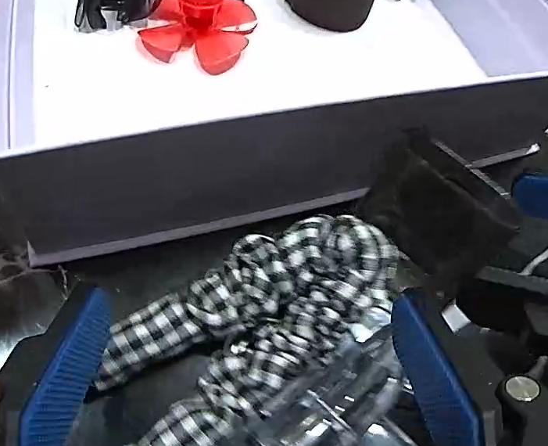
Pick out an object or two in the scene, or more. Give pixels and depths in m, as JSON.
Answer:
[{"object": "checkered black-and-white hair clip", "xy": [284, 350], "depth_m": 0.121}, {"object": "open white box", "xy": [248, 184], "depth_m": 0.143}]

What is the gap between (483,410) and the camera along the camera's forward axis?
0.074 m

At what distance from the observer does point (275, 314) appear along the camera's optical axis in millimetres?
128

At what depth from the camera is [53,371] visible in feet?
0.271

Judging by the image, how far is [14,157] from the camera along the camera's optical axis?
0.318 ft

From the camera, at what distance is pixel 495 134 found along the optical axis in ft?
0.575

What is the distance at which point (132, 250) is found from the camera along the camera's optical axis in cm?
15.4

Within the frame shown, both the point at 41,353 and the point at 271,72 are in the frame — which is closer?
the point at 41,353

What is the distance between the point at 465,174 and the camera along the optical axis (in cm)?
13.2

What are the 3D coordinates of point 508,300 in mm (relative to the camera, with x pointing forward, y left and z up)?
(118, -63, -22)

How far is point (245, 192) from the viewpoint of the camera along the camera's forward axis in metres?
0.147

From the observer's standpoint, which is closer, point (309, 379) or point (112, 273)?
point (309, 379)

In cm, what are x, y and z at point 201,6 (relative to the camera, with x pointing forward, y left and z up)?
(17.6, 2.9, 8.6)

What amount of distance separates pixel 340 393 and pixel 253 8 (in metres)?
0.175

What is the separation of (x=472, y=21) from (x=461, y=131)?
0.322 feet

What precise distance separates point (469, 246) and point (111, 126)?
0.131m

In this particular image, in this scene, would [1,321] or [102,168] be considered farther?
[1,321]

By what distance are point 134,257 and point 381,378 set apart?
0.282ft
